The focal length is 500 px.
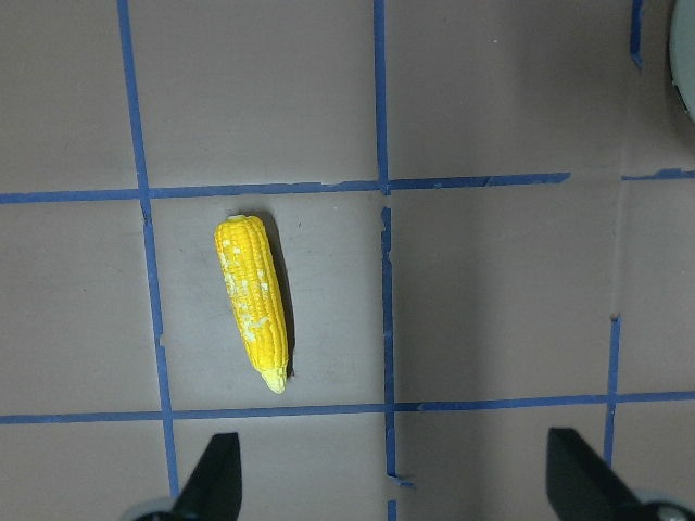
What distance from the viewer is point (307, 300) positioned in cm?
51.9

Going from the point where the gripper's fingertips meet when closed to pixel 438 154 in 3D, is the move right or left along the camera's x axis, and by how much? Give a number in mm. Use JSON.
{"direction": "right", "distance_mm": 73}

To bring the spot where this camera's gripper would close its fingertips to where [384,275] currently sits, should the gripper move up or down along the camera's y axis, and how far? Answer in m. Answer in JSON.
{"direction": "up", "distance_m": 0.045}

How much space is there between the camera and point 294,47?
1.551 ft

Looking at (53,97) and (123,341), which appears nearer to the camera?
(53,97)

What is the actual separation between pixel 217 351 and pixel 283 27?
0.327 m

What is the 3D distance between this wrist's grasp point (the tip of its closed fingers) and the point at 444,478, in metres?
0.446

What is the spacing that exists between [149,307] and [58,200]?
0.451 feet

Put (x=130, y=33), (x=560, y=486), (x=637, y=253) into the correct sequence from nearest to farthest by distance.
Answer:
(x=560, y=486), (x=130, y=33), (x=637, y=253)

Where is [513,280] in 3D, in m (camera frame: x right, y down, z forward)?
(0.167, 0.018, 0.516)

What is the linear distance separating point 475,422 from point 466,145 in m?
0.293

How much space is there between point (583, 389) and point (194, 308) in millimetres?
420

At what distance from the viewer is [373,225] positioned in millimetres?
505

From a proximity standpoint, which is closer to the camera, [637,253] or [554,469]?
[554,469]

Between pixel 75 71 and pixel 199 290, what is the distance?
238mm

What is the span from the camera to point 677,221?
506mm

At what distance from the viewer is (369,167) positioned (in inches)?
19.46

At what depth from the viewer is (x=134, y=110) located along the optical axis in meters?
0.482

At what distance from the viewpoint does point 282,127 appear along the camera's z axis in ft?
1.596

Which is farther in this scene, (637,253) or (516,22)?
(637,253)

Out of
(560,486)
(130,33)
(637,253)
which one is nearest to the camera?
(560,486)

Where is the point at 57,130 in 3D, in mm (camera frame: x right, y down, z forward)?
(-283, -127, 485)

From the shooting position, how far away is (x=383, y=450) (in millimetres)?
550

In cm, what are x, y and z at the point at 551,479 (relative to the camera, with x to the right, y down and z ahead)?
(5.7, 6.2, 14.3)

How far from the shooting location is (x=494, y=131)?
488 mm

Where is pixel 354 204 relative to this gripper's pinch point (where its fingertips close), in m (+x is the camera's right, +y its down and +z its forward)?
(-0.008, -0.115, 0.341)

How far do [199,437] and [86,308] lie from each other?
18.1cm
